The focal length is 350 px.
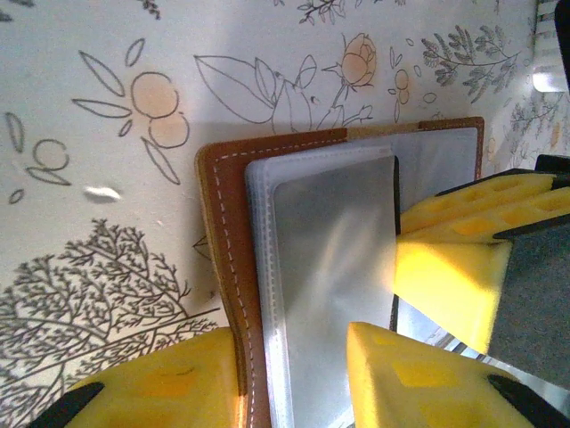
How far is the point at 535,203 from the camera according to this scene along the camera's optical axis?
0.11 meters

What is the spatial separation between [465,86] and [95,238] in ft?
0.57

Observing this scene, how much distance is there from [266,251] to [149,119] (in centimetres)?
4.2

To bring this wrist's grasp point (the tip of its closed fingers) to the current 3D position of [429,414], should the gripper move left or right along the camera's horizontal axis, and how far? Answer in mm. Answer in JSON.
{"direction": "right", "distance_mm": 22}

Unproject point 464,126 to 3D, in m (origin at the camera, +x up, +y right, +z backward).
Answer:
(0.043, 0.087, -0.169)

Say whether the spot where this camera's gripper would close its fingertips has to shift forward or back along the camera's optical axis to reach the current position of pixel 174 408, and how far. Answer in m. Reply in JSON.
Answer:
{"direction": "back", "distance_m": 0.037}

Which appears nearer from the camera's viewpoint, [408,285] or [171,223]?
[171,223]

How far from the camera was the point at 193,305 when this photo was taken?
0.305 feet

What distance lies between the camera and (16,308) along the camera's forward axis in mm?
68

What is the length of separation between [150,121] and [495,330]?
0.11m

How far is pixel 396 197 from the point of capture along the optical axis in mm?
123

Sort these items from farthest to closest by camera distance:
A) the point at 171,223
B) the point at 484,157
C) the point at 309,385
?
the point at 484,157 > the point at 309,385 > the point at 171,223

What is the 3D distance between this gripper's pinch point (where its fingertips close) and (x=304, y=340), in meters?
0.009

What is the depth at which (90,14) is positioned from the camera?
67 millimetres

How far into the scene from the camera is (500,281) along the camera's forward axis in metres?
0.09

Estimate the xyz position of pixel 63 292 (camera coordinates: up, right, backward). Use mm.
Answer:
(-16, -47, -73)

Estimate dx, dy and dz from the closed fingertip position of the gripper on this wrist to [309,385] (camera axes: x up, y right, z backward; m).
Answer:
(-0.018, 0.005, -0.012)

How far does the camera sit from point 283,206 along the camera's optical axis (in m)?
0.09

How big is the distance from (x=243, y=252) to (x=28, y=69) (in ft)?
0.19

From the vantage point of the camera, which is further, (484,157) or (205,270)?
(484,157)

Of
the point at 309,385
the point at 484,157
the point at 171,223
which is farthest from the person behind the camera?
the point at 484,157

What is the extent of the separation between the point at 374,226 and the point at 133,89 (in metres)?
0.08

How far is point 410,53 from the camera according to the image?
0.446 ft

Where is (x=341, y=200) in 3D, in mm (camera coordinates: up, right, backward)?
(4, 16, -104)

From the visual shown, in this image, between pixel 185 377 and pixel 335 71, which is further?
pixel 335 71

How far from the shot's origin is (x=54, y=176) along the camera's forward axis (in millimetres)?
68

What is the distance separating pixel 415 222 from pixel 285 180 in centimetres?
6.3
